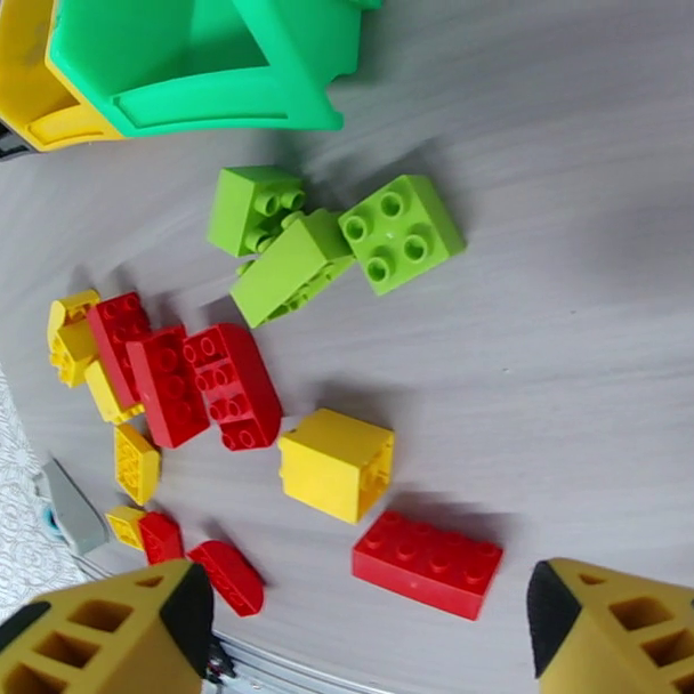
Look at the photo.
Query: Going straight to the yellow lego seen at (x=335, y=468) from the red lego seen at (x=443, y=570), does the wrist move toward the image's left or right side?
Result: left
Query: After swapping the positions of the yellow lego seen at (x=335, y=468) and the red lego seen at (x=443, y=570) in an editor, which side of the yellow lego seen at (x=335, y=468) is the red lego seen at (x=443, y=570) on, right or left?
Result: left
